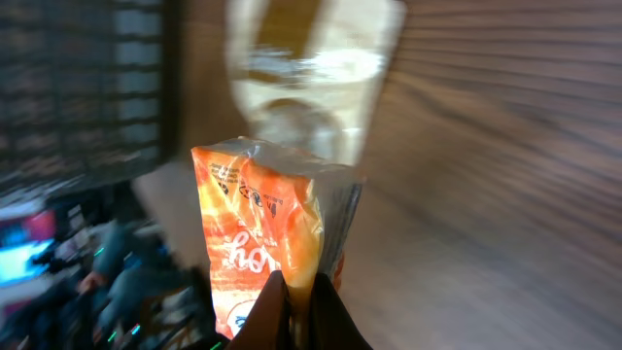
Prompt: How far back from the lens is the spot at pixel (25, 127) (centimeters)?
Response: That's 35.4 cm.

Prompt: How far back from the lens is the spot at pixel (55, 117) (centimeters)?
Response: That's 37.0 cm.

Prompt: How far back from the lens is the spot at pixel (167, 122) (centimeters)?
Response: That's 47.2 cm.

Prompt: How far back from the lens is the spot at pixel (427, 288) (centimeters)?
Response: That's 19.8 cm.

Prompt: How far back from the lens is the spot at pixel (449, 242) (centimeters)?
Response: That's 18.4 cm.

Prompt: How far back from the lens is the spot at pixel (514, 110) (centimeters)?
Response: That's 15.1 cm.

